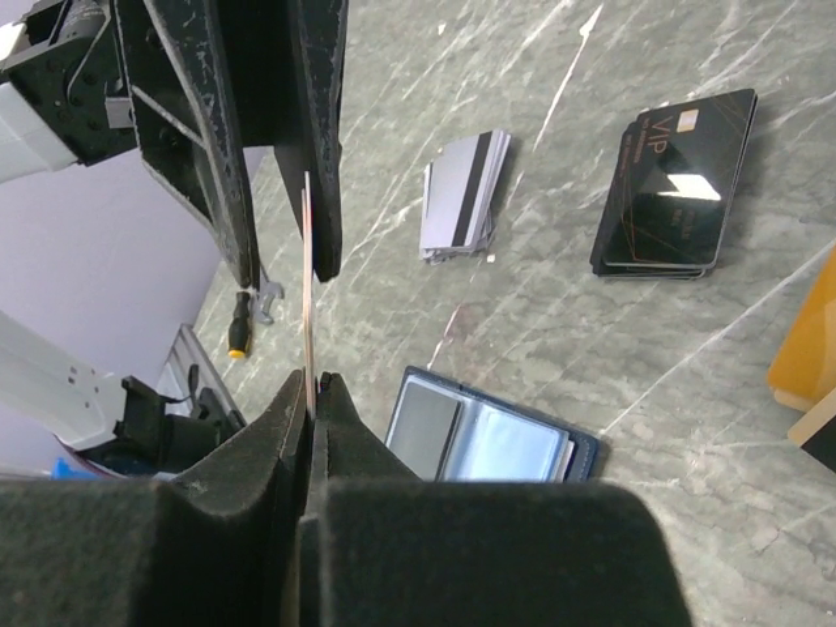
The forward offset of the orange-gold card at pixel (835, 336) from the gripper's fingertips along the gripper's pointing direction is 46 mm.
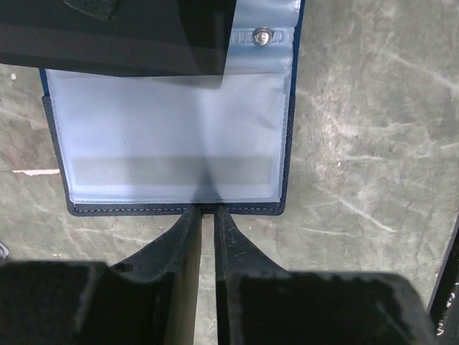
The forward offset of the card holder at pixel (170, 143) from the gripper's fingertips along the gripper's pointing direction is 10 mm.
